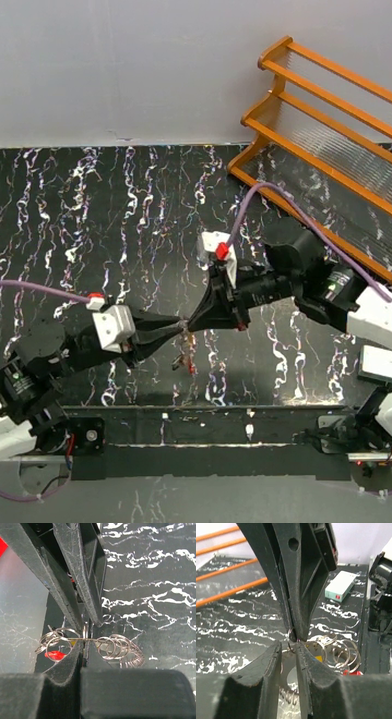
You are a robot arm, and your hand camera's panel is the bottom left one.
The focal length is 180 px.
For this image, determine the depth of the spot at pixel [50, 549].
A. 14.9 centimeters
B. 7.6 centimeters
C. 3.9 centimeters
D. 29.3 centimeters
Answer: A. 14.9 centimeters
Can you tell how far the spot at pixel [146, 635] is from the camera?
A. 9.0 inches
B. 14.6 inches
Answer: B. 14.6 inches
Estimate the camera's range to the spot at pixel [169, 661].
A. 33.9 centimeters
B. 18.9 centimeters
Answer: A. 33.9 centimeters
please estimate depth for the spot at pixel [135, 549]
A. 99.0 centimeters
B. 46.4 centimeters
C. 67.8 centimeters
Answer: B. 46.4 centimeters
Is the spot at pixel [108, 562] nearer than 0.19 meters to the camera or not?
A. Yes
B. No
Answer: B. No
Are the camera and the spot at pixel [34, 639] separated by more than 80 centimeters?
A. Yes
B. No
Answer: B. No
